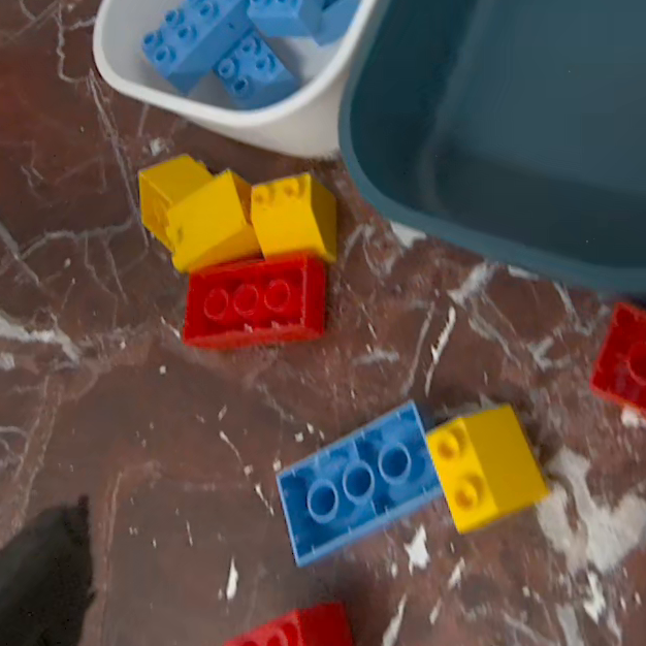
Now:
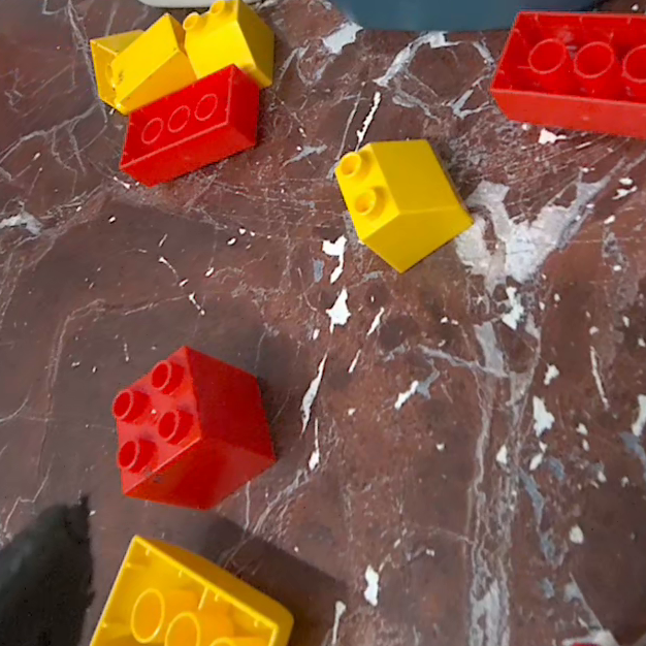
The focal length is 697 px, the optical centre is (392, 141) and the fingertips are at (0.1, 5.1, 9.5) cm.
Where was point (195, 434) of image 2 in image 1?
out of view
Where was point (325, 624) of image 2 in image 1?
out of view
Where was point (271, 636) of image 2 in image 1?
out of view
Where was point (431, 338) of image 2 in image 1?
[513, 608]
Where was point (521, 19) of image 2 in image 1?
[620, 311]
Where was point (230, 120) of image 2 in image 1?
[305, 320]
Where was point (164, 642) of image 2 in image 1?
out of view
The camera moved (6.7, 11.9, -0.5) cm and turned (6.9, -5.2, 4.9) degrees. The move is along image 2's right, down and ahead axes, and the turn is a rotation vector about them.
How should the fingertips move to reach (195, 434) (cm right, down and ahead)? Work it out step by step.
In image 1: out of view, so can't triangulate
Depth: about 21.0 cm
Right of the camera: about -5.9 cm
Down from the camera: about 8.2 cm
From the fingertips = (right, down, depth) - fingertips = (-5.9, 8.2, 21.0) - (0.1, 5.1, 9.5) = (-6.0, 3.1, 11.5) cm
Would closing now pinch that exact spot? no
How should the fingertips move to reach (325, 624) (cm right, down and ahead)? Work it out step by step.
In image 1: out of view, so can't triangulate
Depth: about 20.5 cm
Right of the camera: about -1.9 cm
Down from the camera: about 13.3 cm
From the fingertips = (right, down, depth) - fingertips = (-1.9, 13.3, 20.5) - (0.1, 5.1, 9.5) = (-2.0, 8.2, 11.0) cm
Would closing now pinch that exact spot? no
